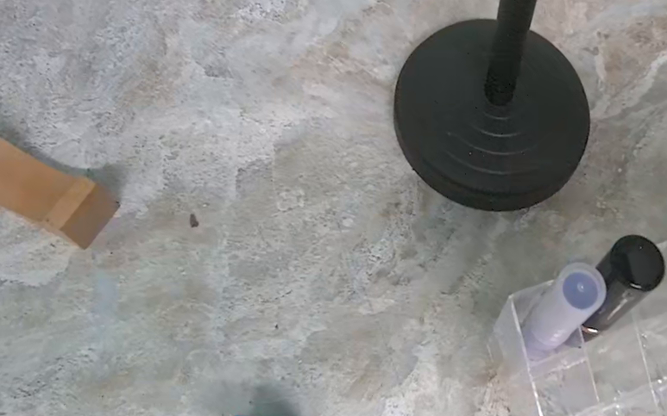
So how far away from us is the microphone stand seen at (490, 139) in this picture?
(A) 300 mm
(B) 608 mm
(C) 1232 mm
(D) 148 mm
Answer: (A)
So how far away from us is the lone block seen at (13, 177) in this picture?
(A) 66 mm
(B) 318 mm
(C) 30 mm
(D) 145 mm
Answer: (B)
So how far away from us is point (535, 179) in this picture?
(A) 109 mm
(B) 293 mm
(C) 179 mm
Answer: (B)
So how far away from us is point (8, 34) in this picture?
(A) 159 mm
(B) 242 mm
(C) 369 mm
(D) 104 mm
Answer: (C)
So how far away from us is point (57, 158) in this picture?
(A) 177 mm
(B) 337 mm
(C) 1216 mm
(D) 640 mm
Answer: (B)
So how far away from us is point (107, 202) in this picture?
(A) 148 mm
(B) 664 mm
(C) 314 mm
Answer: (C)
